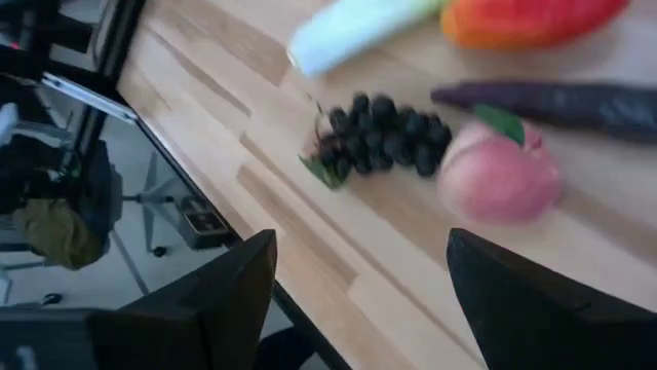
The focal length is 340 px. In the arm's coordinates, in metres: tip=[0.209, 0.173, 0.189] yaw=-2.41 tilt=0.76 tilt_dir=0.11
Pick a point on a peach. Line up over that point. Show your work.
Peach: at (500, 178)
Where the gripper would land: (478, 224)
Error right in the picture ≈ 0.016 m
Error up in the picture ≈ 0.030 m
Picture right, in the arm's axes = (cos(yaw), sin(yaw)) = (cos(-2.41), sin(-2.41)) = (-0.744, -0.668)
Picture up, in the arm's axes = (-sin(yaw), cos(yaw)) = (0.668, -0.744)
Move = error right × picture right + error up × picture up = 0.016 × (-0.744, -0.668) + 0.030 × (0.668, -0.744) = (0.008, -0.033) m
New position = tip + move = (0.209, 0.173) + (0.008, -0.033) = (0.217, 0.140) m
Distance to move = √(0.008² + (-0.033)²) = 0.034 m
Lined up before moving (within 0.02 m)? 0.034 ≥ 0.02, so no
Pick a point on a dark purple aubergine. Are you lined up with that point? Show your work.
Dark purple aubergine: at (612, 109)
Where the gripper would land: (478, 224)
Error right in the picture ≈ 0.073 m
Error up in the picture ≈ 0.071 m
Picture right, in the arm's axes = (cos(yaw), sin(yaw)) = (cos(-2.41), sin(-2.41)) = (-0.744, -0.668)
Picture up, in the arm's axes = (-sin(yaw), cos(yaw)) = (0.668, -0.744)
Move = error right × picture right + error up × picture up = 0.073 × (-0.744, -0.668) + 0.071 × (0.668, -0.744) = (-0.007, -0.102) m
New position = tip + move = (0.209, 0.173) + (-0.007, -0.102) = (0.202, 0.071) m
Distance to move = √((-0.007)² + (-0.102)²) = 0.102 m
Lined up (within 0.02 m)? 0.102 ≥ 0.02, so no
